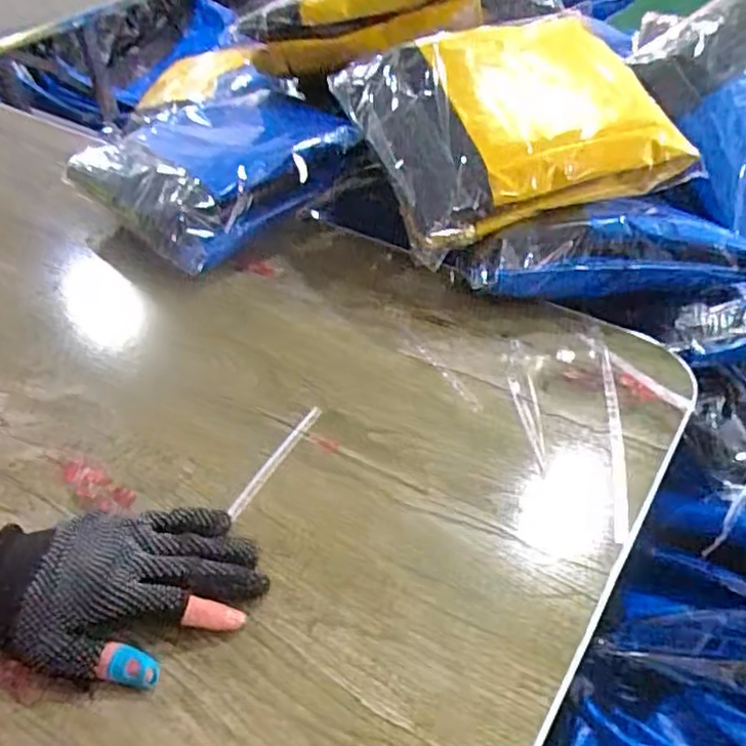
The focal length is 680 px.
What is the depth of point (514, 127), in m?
0.585
